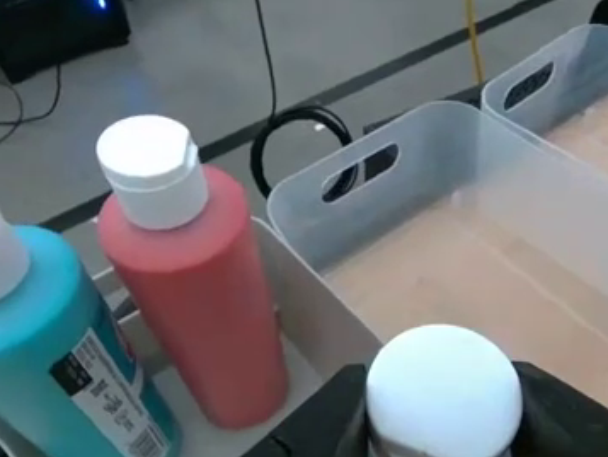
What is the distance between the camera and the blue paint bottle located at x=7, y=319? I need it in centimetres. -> 15.4 centimeters
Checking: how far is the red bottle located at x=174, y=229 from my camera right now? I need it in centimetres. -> 17.3 centimeters
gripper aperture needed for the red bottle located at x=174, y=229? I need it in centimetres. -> 4.4 centimeters
